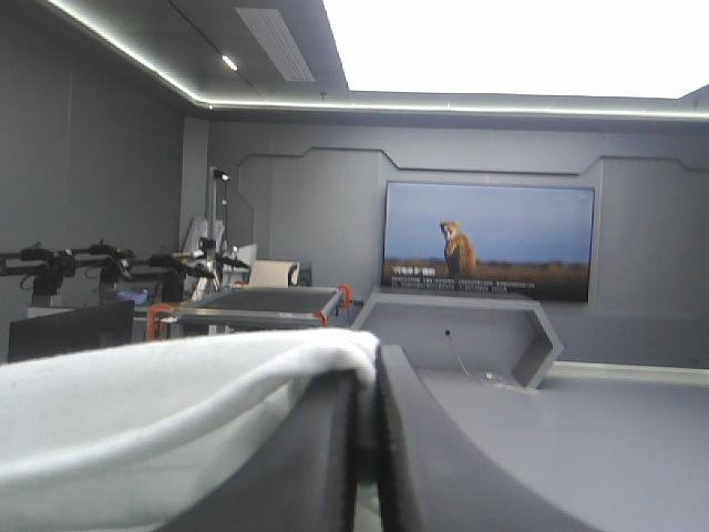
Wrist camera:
- the spot at (594, 303) distance from lens: 4.95 m.
- the spot at (37, 67) camera range: 3.15 m.
- range offset the spot at (81, 182) behind the spot at (76, 288): 0.67 m.
- camera-to-spot at (480, 109) distance: 5.13 m.
- the spot at (480, 109) / the spot at (594, 303) distance: 2.05 m.
- the spot at (671, 309) distance from lens: 4.84 m.
- lens-to-spot at (603, 218) distance: 5.06 m.
- line length the spot at (76, 288) to the spot at (37, 67): 1.30 m.
